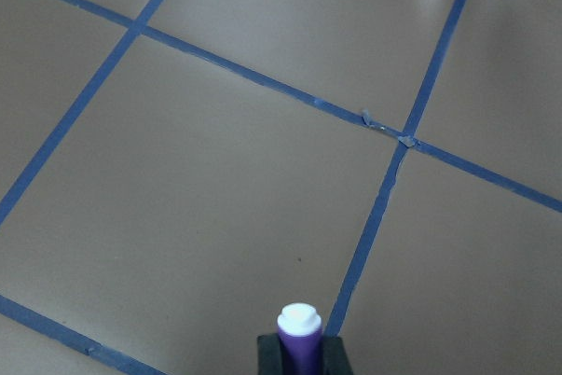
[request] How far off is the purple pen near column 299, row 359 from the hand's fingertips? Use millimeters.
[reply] About 25 mm from the purple pen near column 299, row 359.
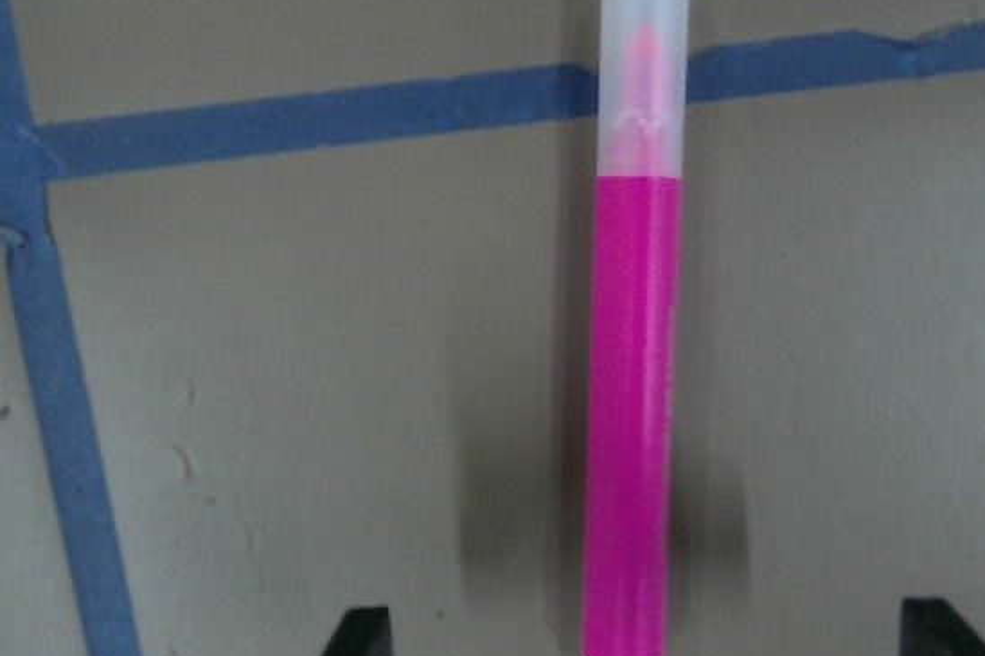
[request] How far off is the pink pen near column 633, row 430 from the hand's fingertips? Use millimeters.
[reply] About 39 mm from the pink pen near column 633, row 430.
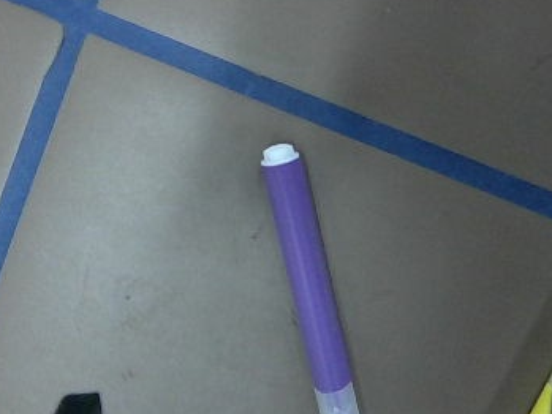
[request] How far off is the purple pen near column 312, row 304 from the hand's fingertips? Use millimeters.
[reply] About 116 mm from the purple pen near column 312, row 304.
